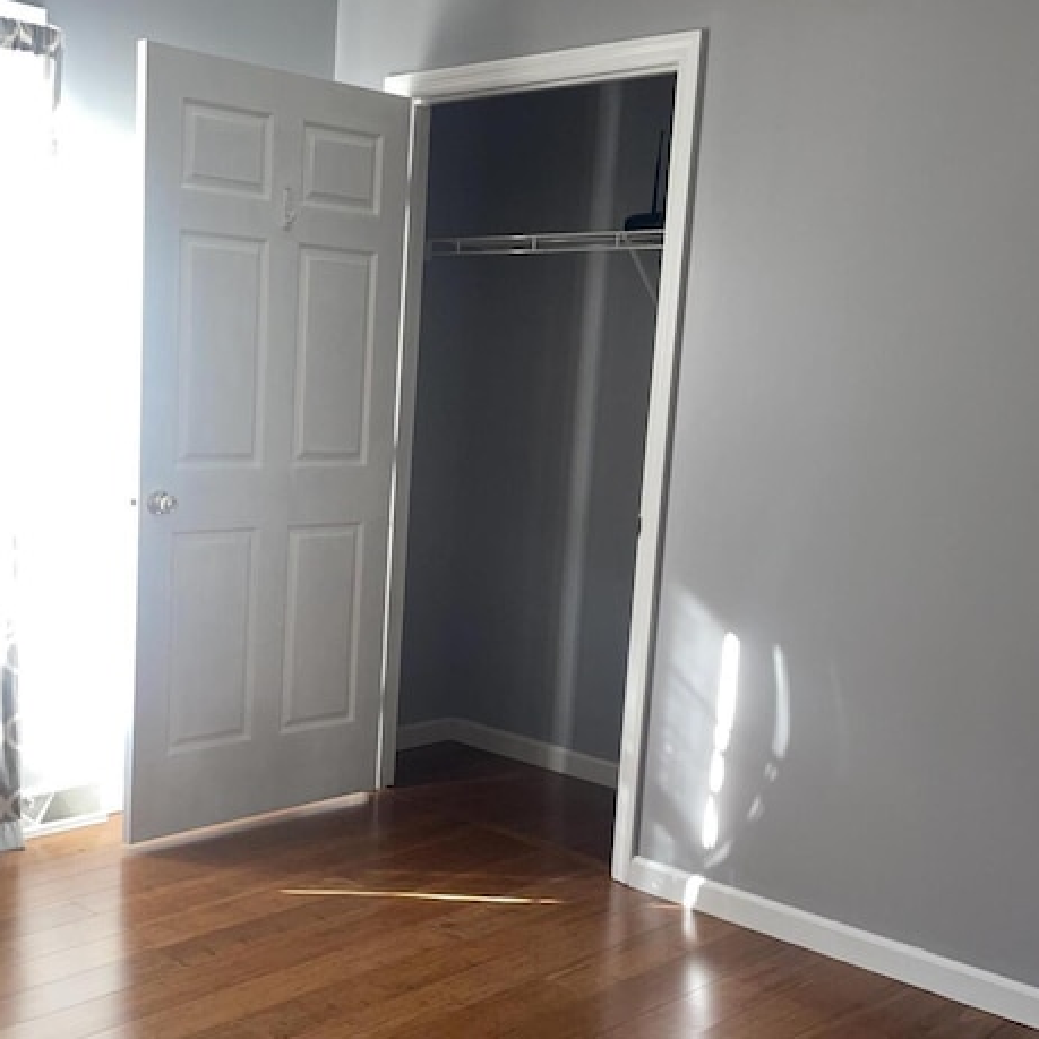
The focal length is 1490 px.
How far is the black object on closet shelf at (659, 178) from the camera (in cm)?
450.8
